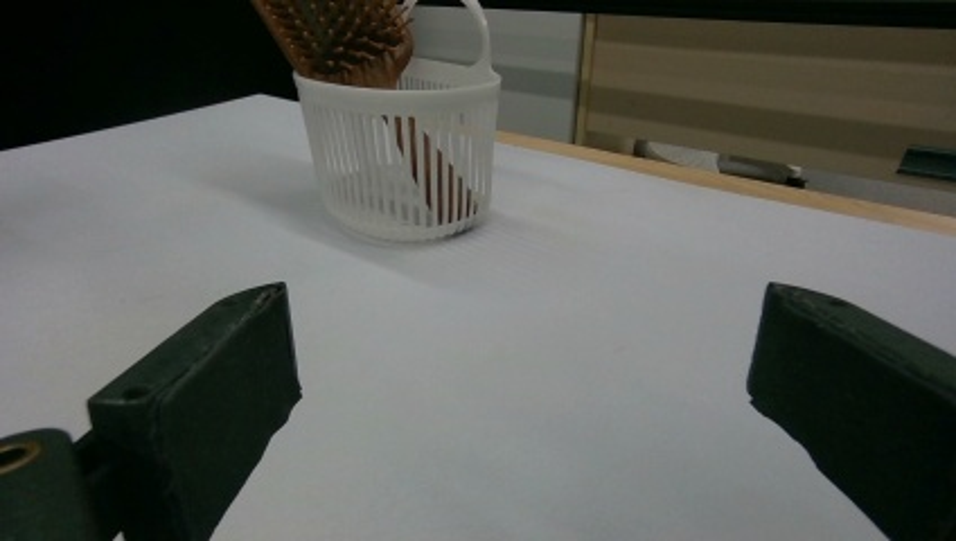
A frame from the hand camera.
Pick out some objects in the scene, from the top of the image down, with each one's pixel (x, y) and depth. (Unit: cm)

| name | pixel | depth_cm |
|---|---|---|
| brown wooden hairbrush | [366, 43] | 30.7 |
| white plastic basket | [413, 161] | 28.2 |

